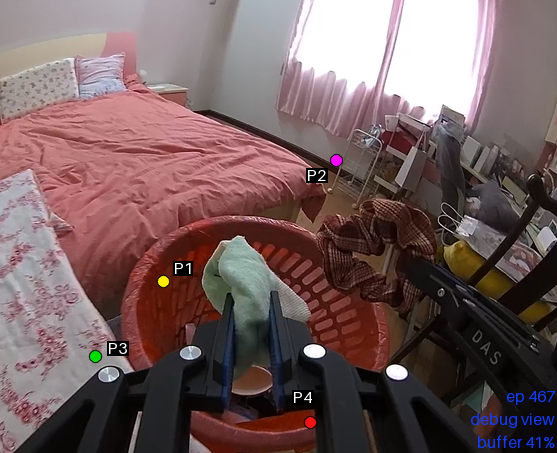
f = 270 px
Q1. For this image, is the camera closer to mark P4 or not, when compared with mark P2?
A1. yes

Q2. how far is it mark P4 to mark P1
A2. Somewhere around 8.4 inches.

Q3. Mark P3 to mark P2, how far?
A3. Around 98.2 inches, point to point.

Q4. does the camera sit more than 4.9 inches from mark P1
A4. yes

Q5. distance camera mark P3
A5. Roughly 6.0 inches.

